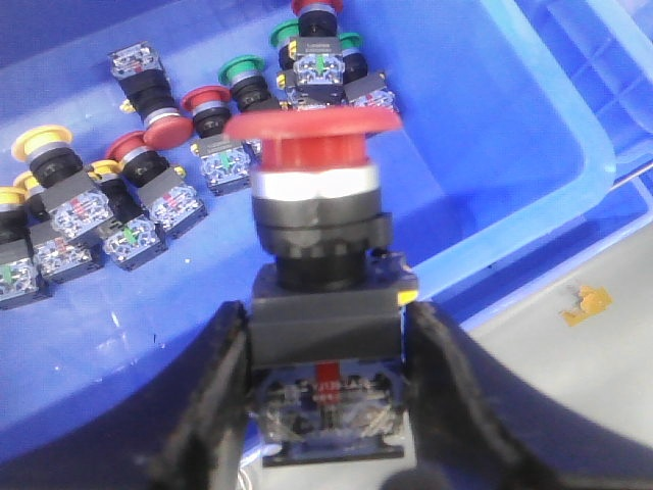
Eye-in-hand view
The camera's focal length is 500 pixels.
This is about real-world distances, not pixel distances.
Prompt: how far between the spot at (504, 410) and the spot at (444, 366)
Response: Just about 0.7 inches.

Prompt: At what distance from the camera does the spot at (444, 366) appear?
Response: The depth is 3.5 inches.

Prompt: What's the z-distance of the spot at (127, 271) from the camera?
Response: The camera is 14.3 inches from the spot at (127, 271).

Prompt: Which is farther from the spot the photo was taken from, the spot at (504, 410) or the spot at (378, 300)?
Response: The spot at (378, 300) sits farther back.

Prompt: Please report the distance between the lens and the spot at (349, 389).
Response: 4.2 inches or so.

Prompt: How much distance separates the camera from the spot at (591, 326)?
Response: About 46.8 inches.

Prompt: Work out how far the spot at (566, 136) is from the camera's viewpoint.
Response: Estimated at 9.7 inches.

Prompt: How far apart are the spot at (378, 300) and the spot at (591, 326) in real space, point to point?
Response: approx 49.9 inches

